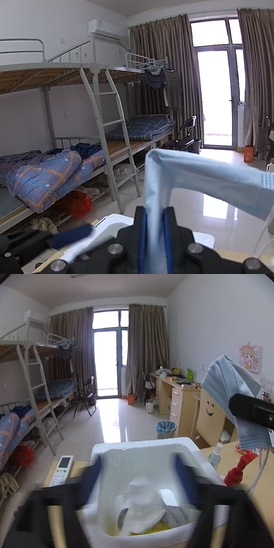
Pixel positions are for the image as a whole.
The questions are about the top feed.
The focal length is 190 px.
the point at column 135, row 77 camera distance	117.5 in
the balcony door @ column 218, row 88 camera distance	127.8 in
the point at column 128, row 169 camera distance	90.4 in
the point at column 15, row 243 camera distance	5.6 in
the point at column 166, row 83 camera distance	123.4 in
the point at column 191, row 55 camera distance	126.9 in
